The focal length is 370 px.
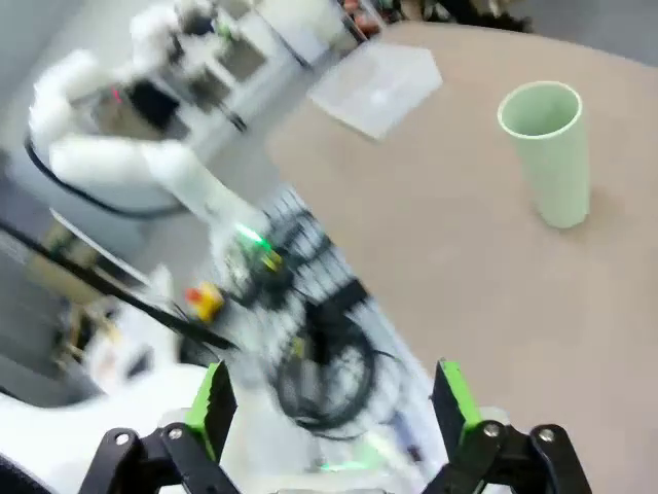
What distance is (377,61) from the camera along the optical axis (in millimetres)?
864

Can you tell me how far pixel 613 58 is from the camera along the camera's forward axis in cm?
43.7

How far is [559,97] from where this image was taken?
30.5 centimetres

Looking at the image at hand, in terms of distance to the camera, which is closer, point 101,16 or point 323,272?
point 323,272

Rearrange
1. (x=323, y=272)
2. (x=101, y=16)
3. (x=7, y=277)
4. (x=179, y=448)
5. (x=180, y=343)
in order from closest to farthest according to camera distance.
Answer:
(x=179, y=448)
(x=323, y=272)
(x=180, y=343)
(x=7, y=277)
(x=101, y=16)

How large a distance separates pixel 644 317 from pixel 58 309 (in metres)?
3.614

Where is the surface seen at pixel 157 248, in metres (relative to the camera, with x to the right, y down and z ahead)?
(-1.733, -0.127, 3.476)

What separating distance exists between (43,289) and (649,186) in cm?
369.9

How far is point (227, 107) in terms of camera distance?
364.2 centimetres

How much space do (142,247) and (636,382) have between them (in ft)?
14.128

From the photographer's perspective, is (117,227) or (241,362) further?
(117,227)

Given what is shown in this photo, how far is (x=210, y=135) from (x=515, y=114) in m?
3.952

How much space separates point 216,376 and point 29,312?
10.995 feet

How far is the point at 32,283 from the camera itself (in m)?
2.510

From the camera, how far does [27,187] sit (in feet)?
9.928

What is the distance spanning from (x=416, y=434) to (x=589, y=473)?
281 mm

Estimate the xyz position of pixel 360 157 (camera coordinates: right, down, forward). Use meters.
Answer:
(0.057, -0.202, 0.712)

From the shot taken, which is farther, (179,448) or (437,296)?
(437,296)

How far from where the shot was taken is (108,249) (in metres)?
3.871

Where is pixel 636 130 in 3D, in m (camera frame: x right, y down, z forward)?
(0.420, -0.180, 0.367)

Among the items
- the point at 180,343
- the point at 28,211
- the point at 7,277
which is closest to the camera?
the point at 180,343

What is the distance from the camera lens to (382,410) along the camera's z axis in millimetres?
565

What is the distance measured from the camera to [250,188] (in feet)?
9.360
